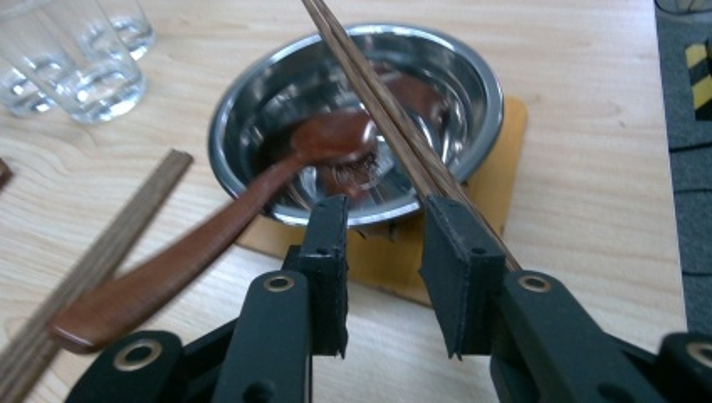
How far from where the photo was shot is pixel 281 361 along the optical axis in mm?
53

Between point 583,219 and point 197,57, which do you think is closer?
point 583,219

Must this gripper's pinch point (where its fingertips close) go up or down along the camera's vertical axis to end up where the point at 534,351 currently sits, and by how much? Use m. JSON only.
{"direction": "down", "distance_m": 0.017}

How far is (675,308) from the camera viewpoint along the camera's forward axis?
14.4 cm

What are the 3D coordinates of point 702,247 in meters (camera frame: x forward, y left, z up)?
(0.739, -0.710, -0.095)

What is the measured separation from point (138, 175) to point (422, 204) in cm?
20.3

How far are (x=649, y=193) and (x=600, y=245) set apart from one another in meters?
0.041

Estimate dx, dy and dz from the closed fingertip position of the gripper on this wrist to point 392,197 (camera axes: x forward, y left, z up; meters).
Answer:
(0.079, -0.011, 0.009)

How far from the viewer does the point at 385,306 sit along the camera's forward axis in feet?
0.533

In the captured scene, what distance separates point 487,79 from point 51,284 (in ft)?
0.821

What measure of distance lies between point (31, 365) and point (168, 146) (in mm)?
142

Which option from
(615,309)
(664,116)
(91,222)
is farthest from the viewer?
(91,222)

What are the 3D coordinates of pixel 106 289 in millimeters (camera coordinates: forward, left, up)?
(90, 62, -22)

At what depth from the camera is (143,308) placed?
0.292 ft

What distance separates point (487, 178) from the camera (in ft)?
0.627

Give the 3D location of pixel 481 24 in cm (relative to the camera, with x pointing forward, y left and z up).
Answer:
(27.7, -9.6, 13.5)

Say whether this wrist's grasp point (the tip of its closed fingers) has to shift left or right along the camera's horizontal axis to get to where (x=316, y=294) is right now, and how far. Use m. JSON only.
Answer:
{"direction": "left", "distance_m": 0.017}

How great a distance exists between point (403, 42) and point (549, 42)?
4.83 inches

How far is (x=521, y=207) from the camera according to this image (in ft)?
0.594

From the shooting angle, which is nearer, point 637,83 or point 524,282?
point 524,282

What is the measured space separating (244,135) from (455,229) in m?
0.136

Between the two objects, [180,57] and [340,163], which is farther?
[180,57]

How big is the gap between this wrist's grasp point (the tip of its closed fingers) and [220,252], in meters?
0.051

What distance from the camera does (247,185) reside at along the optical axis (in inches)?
6.09

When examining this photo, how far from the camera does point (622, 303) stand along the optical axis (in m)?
0.148

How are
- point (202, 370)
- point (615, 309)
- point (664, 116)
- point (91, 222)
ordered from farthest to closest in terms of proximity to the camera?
point (91, 222) → point (664, 116) → point (615, 309) → point (202, 370)

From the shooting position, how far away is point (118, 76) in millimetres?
271
